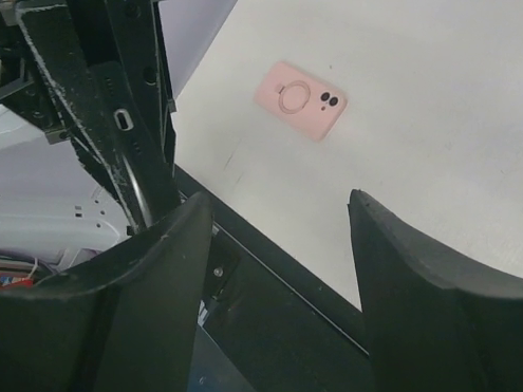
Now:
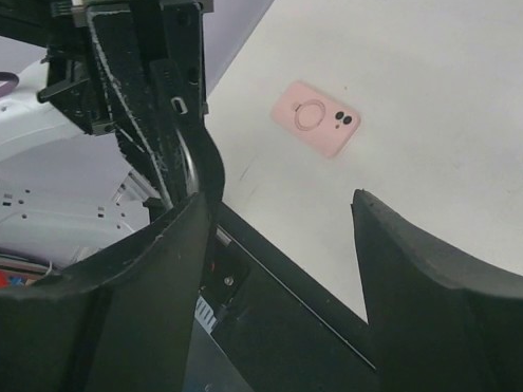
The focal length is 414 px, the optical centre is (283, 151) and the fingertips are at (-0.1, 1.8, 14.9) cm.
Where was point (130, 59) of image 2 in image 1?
[73, 61]
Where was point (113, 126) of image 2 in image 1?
[67, 133]
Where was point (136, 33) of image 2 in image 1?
[77, 31]
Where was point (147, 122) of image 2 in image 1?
[99, 131]
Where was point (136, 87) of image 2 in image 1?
[84, 92]
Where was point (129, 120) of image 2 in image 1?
[79, 130]
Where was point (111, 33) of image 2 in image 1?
[46, 32]
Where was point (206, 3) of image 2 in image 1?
out of view
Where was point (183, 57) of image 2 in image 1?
[135, 55]
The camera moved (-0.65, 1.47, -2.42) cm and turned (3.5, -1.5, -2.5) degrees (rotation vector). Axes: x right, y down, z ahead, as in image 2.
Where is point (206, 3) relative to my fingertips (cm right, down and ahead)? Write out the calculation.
Same point in image 1: out of view, so can't triangulate
Estimated depth ≈ 24.9 cm
Right of the camera = (x - centre x) * depth / focal length = (206 - 283) * 24.9 / 414 = -4.6 cm
Down from the camera = (y - centre y) * depth / focal length = (3 - 151) * 24.9 / 414 = -8.9 cm
Offset = (right, down, depth) - fingertips = (-4.6, -8.9, 24.9) - (-0.1, 1.8, 14.9) = (-4.5, -10.7, 10.0) cm
Between the fingers? no
